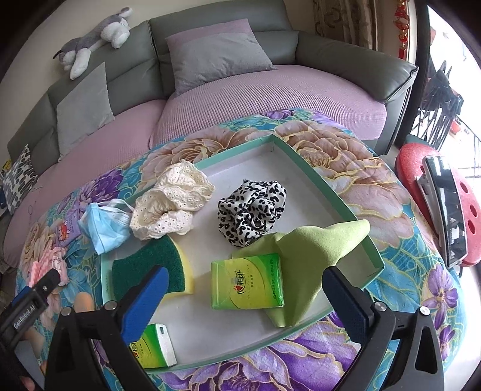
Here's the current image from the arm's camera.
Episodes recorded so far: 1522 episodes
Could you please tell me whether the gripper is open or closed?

It is open.

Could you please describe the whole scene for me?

A white tray with a green rim sits on a floral tablecloth, holding several small household items such as a sponge, a green cloth and scrunchies. Behind the table is a grey sofa with pinkish striped seats, cushions and a plush toy on top. Black gripper arms with blue tips reach in from the bottom of the view.

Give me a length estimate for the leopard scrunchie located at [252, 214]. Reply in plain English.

The longest measurement of the leopard scrunchie located at [252, 214] is around 84 mm.

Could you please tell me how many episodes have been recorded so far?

So far, 1522 episodes have been recorded.

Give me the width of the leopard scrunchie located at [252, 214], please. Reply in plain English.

For the leopard scrunchie located at [252, 214], the width is 54 mm.

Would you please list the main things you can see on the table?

There is a white tray with a green rim, a green and yellow sponge, a cream scrunchie, a black and white spotted scrunchie, a green cloth, green and yellow packs, and a light blue face mask.

